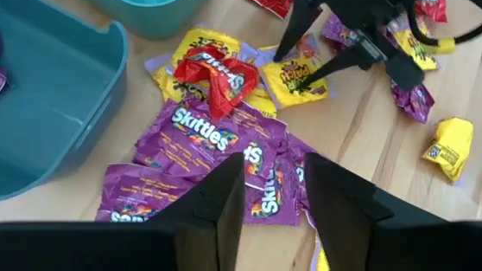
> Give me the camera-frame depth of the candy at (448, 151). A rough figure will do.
~0.31 meters
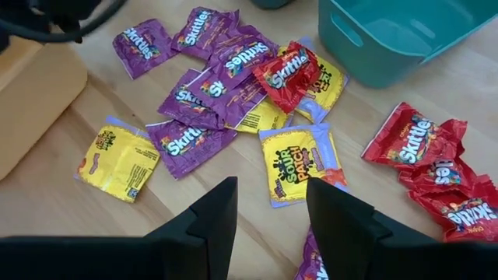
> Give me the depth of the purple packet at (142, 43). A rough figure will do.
~0.33 meters
